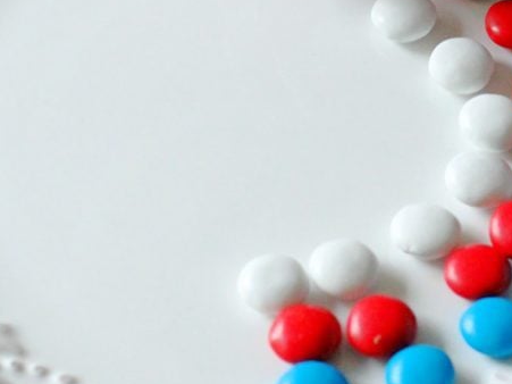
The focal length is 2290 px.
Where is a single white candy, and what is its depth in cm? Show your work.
Location: (271, 283)
Edge pixels: (238, 286), (308, 280)
Apparent size = √((308 - 238)² + (286 - 280)²) = 70 px
Actual size ≈ 1.3 cm
Depth = focal length · actual size / apparent size = 2290 · 1.3 / 70 = 42.5 cm
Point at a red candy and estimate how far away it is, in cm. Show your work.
Location: (304, 334)
Edge pixels: (269, 335), (342, 332)
Apparent size = √((342 - 269)² + (335 - 332)²) = 73 px
Actual size ≈ 1.4 cm
Depth = focal length · actual size / apparent size = 2290 · 1.4 / 73 = 43.9 cm
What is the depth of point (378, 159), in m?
0.460
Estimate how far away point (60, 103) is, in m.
0.464
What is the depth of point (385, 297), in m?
0.436
